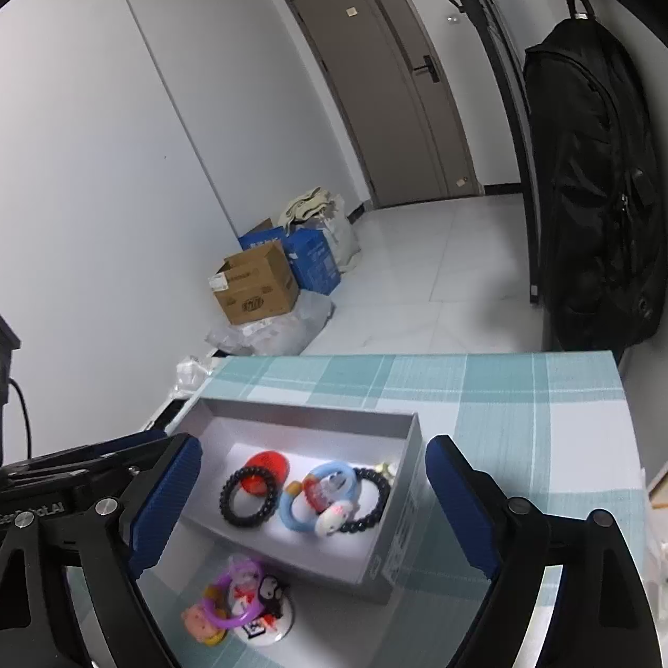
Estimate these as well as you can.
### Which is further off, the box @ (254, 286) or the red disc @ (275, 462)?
the box

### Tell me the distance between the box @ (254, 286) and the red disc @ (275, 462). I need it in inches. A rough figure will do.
36in

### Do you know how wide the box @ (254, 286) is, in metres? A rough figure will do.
0.29m

